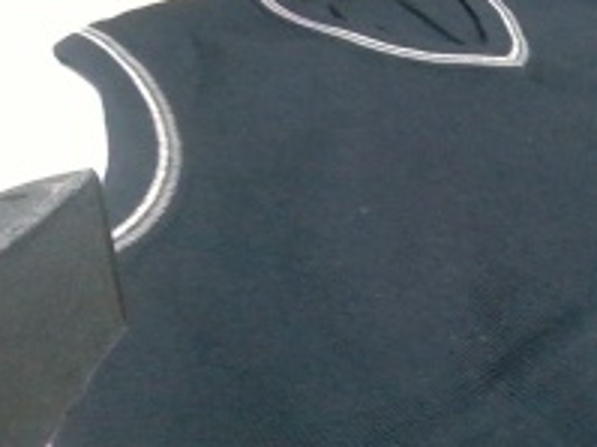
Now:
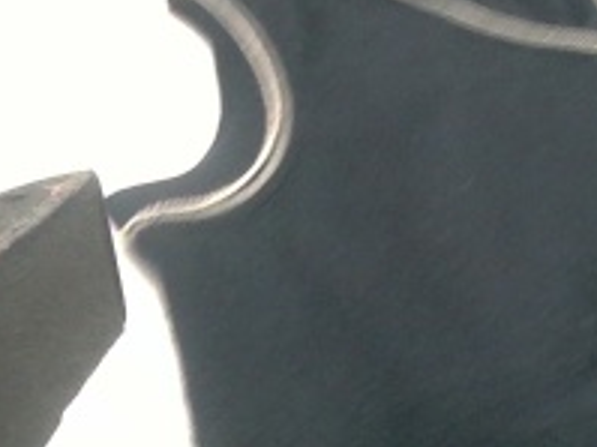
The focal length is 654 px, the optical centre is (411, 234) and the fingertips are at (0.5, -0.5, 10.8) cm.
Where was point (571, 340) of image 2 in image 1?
[466, 359]
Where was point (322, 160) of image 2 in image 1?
[215, 194]
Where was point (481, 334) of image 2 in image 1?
[374, 360]
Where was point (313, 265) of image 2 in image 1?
[201, 303]
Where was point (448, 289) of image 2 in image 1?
[341, 316]
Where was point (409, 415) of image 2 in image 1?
out of view
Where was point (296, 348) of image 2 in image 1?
[179, 391]
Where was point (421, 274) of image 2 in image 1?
[314, 303]
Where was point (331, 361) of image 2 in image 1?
[215, 401]
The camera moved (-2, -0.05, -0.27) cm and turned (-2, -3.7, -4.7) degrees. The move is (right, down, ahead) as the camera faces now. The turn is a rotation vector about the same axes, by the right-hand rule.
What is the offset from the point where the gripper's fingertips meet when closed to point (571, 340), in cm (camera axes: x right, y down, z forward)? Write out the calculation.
Same point in image 1: (466, 359)
Lens distortion: small
With the camera's turn undone = (466, 359) rotated by (2, 3.7, 4.7) degrees = (499, 342)
Shift in x = 499 - 571 = -72 px
Pixels from centre = 499 - 411 = 88 px
Depth = (focal length * move right - pixels from centre * move ahead) / shift = (654 * (-2) - 88 * (-0.27)) / (-72) = (-1308 - (-23.76)) / (-72) = -1284.24 / (-72) = 17.8 cm
Right of the camera = (x - centre x) * depth / focal length = (571 - 411) * 17.8 / 654 = 4.4 cm
Down from the camera = (y - centre y) * depth / focal length = (340 - 234) * 17.8 / 654 = 2.9 cm
Offset = (right, down, depth) - fingertips = (4.4, 2.9, 17.8) - (0.5, -0.5, 10.8) = (3.9, 3.4, 7.0) cm
Between the fingers? no
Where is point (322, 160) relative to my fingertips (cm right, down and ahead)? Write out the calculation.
Same point in image 1: (215, 194)
Lens distortion: small
With the camera's turn undone = (215, 194) rotated by (2, 3.7, 4.7) degrees = (264, 158)
Shift in x = 264 - 322 = -58 px
Pixels from centre = 264 - 411 = -147 px
Depth = (focal length * move right - pixels from centre * move ahead) / shift = (654 * (-2) - (-147) * (-0.27)) / (-58) = (-1308 - 39.69) / (-58) = -1347.69 / (-58) = 23.2 cm
Right of the camera = (x - centre x) * depth / focal length = (322 - 411) * 23.2 / 654 = -3.2 cm
Down from the camera = (y - centre y) * depth / focal length = (160 - 234) * 23.2 / 654 = -2.6 cm
Offset = (right, down, depth) - fingertips = (-3.2, -2.6, 23.2) - (0.5, -0.5, 10.8) = (-3.7, -2.1, 12.4) cm
Between the fingers? no
